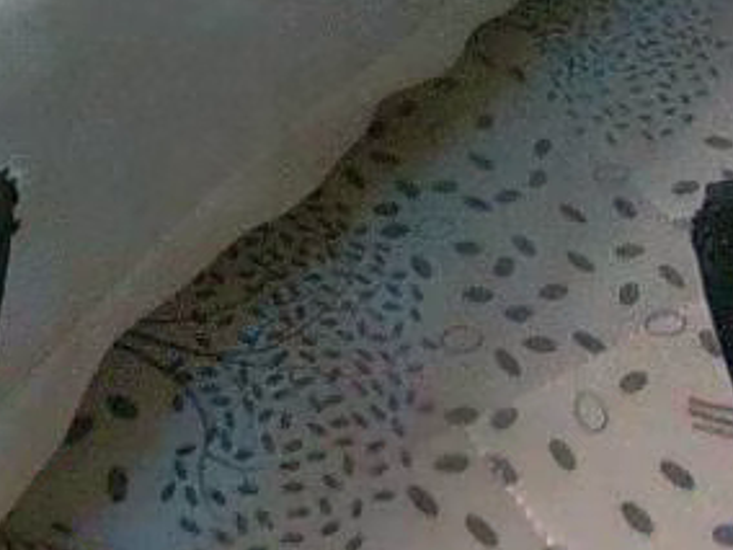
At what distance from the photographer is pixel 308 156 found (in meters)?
0.240

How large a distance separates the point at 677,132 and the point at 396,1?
0.150 m

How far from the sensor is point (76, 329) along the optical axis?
0.187m

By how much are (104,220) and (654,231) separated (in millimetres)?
192

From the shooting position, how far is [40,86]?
0.517 ft

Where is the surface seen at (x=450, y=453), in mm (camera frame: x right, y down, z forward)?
(20, 43, 271)

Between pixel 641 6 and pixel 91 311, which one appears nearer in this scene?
pixel 91 311

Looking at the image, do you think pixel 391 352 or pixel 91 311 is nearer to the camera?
pixel 91 311

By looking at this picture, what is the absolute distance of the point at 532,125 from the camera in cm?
33.7

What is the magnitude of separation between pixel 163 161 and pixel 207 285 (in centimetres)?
10.5

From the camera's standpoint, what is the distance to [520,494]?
0.877 feet

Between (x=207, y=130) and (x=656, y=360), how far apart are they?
0.509 feet

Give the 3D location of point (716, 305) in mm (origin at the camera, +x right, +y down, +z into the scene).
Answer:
(34, 3, 107)

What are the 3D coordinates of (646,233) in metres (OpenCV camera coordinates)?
(0.082, -0.013, 0.319)

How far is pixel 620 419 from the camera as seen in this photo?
11.12 inches

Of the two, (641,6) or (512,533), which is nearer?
(512,533)

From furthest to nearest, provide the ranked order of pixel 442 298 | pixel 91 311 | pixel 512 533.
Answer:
pixel 442 298, pixel 512 533, pixel 91 311

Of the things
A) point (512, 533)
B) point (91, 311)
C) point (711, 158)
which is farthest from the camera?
point (711, 158)

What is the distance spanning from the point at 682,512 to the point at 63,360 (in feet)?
0.524

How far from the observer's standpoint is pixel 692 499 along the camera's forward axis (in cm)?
27.3

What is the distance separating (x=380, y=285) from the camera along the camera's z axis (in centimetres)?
29.6

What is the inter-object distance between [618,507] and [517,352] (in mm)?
46

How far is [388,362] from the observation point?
282 millimetres
